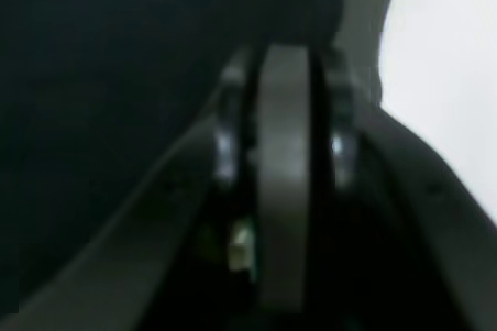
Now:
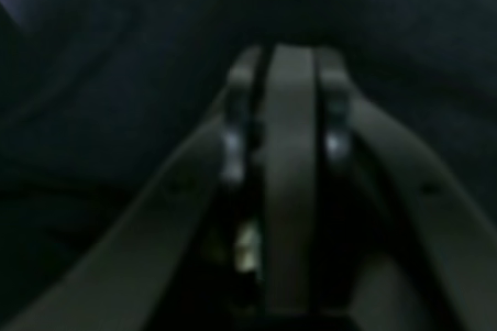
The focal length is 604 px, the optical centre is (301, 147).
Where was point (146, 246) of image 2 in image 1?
on the gripper
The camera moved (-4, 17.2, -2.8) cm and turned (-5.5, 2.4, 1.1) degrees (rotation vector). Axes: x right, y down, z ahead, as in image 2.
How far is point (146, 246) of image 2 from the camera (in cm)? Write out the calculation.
Same point in image 1: it moves with the camera, so can't triangulate
Depth by eye ≈ 7.5 cm
